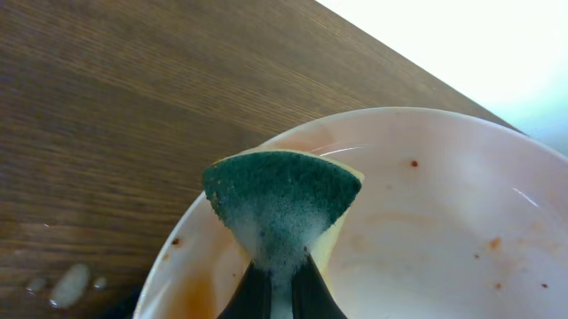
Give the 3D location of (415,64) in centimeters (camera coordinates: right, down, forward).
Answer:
(15.3, -11.2, 33.3)

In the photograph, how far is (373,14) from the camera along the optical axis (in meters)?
0.28

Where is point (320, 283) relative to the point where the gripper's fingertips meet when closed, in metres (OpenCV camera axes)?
(0.010, -0.003, -0.025)

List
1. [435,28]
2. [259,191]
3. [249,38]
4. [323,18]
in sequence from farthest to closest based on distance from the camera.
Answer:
1. [435,28]
2. [323,18]
3. [249,38]
4. [259,191]

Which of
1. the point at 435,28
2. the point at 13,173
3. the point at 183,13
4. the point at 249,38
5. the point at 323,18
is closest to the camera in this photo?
the point at 13,173

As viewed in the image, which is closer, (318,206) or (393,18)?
(318,206)

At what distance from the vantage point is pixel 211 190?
82 mm

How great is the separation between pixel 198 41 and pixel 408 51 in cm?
23.6

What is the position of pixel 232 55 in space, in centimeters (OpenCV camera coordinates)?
(-3.6, -7.3, 19.9)

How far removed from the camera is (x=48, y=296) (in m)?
0.12

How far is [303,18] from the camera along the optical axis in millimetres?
248

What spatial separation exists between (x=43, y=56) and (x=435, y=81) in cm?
36.8

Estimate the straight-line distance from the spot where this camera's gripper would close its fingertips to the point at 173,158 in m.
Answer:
0.10

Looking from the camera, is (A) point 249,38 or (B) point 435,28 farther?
(B) point 435,28

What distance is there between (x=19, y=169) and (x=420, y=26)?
1.072ft

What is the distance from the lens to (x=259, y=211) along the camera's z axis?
0.08 meters

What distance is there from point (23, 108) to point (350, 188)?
14.9cm

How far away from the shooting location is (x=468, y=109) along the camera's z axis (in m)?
0.38

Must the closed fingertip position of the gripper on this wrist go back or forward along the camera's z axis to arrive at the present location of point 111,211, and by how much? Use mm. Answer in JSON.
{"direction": "forward", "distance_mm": 42}

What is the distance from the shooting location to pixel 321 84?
0.785 feet

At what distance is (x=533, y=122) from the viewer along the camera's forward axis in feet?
1.44

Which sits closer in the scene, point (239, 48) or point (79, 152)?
point (79, 152)

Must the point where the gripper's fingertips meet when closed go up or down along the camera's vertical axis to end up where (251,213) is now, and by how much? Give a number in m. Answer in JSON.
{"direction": "up", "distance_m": 0.019}

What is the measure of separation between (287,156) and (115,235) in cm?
10.5

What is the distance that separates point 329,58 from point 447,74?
18.6cm

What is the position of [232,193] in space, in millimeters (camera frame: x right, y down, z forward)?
(-15, 9, 81)

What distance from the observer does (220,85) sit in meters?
0.19
